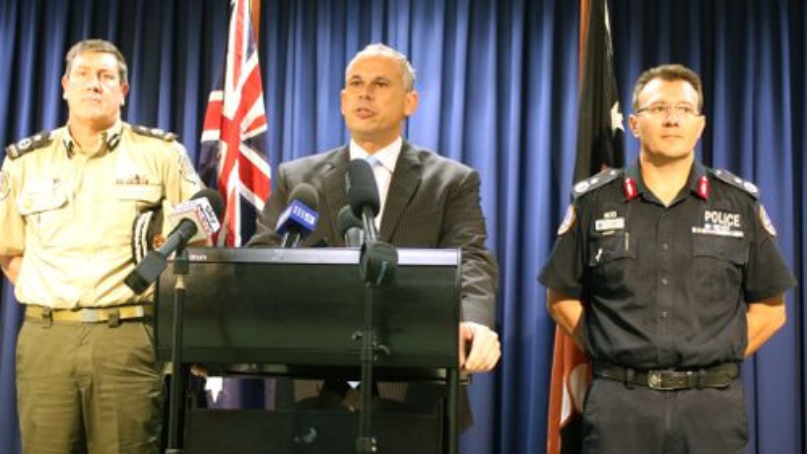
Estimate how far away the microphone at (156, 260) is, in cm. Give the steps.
Edges: (124, 279), (222, 198)
True size across the view: about 24.3 cm
Size in pixels = sqrt((222 - 124)^2 + (279 - 198)^2) = 127 px
Focal length: about 930 px
Depth = focal length * true size / size in pixels = 930 * 24.3 / 127 = 177.9 cm
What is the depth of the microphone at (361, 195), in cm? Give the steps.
Edges: (359, 158), (368, 241)
True size across the view: about 15.0 cm
Size in pixels = sqrt((368 - 359)^2 + (241 - 158)^2) = 83 px
Depth = focal length * true size / size in pixels = 930 * 15.0 / 83 = 168.1 cm
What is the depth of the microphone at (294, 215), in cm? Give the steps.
Edges: (314, 186), (285, 247)
True size across the view: about 13.4 cm
Size in pixels = sqrt((314 - 285)^2 + (247 - 186)^2) = 68 px
Depth = focal length * true size / size in pixels = 930 * 13.4 / 68 = 183.3 cm
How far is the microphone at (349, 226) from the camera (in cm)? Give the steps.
Edges: (345, 205), (352, 247)
True size across the view: about 8.0 cm
Size in pixels = sqrt((352 - 345)^2 + (247 - 205)^2) = 43 px
Depth = focal length * true size / size in pixels = 930 * 8.0 / 43 = 173.0 cm
